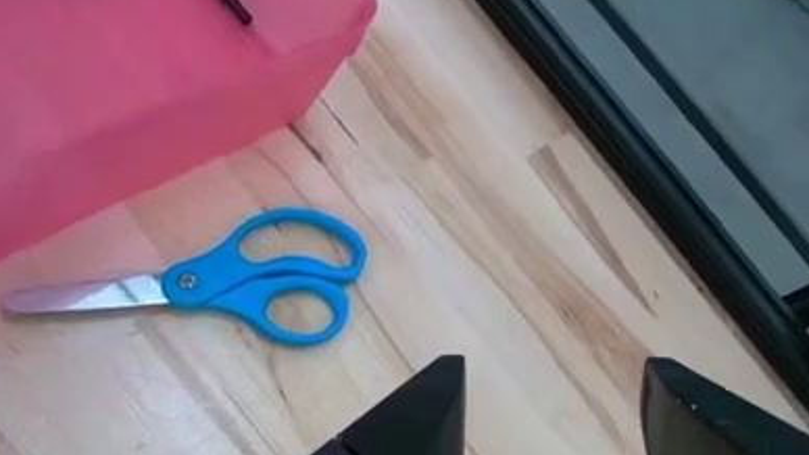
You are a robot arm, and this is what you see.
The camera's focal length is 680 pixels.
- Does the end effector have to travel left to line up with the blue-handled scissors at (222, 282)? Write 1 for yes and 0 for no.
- 1
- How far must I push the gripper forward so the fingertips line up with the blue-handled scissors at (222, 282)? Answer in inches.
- 5.5 in.
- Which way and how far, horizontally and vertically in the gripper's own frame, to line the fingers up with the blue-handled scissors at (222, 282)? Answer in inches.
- 4.4 in to the left, 1.5 in down.
